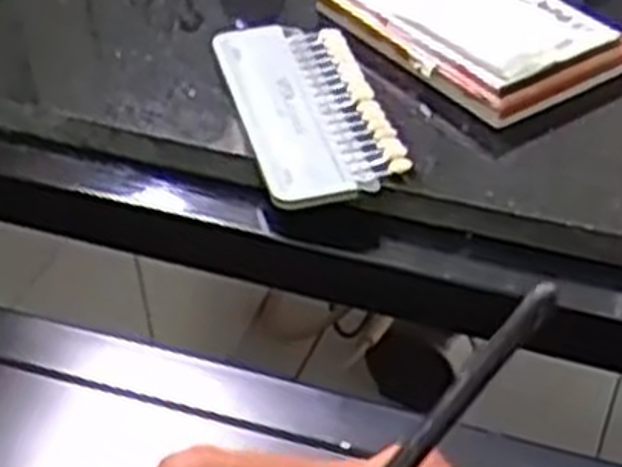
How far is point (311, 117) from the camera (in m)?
0.55
